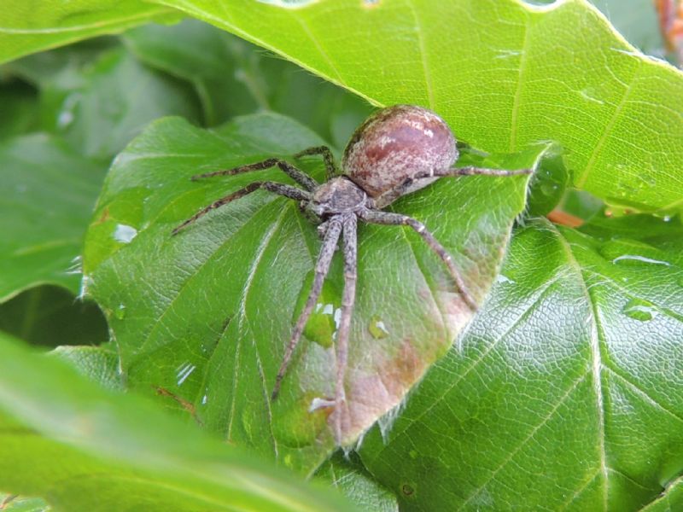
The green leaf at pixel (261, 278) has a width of 1in.
